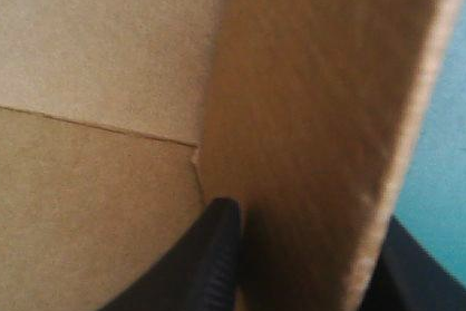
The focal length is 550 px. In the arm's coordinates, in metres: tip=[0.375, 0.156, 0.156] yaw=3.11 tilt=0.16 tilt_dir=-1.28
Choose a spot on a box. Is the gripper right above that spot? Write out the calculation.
Box: at (113, 52)
Going straight down, the gripper lands at: (297, 238)
Error right in the image ≈ -0.064 m
Error up in the image ≈ 0.031 m
Image right, in the arm's axes = (cos(yaw), sin(yaw)) = (cos(3.11), sin(3.11)) = (-1.000, 0.032)
Image up, in the arm's axes = (-sin(yaw), cos(yaw)) = (-0.032, -1.000)
Move = error right × image right + error up × image up = -0.064 × (-1.000, 0.032) + 0.031 × (-0.032, -1.000) = (0.063, -0.033) m
Goal = tip + move = (0.375, 0.156) + (0.063, -0.033) = (0.438, 0.123) m
Length of the move = √(0.063² + (-0.033)²) = 0.071 m
Lined up (within 0.02 m)? 0.071 ≥ 0.02, so no
